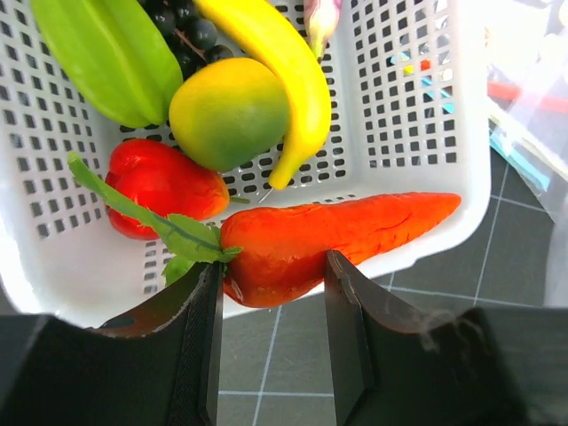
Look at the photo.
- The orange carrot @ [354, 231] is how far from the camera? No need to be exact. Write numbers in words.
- one hundred fifty millimetres
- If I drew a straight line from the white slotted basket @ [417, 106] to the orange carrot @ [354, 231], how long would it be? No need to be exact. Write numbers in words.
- one hundred thirteen millimetres
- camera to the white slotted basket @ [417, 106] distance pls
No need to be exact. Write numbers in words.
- two hundred seventeen millimetres
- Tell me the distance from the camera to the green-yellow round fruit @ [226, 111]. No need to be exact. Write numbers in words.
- one hundred ninety-one millimetres
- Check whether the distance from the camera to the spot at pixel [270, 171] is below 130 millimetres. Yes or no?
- no
